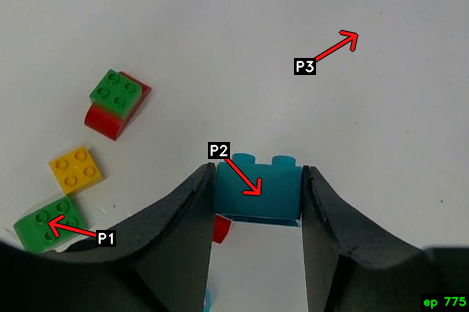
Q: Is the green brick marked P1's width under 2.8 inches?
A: Yes.
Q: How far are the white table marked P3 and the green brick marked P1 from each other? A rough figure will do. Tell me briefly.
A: ~15 inches
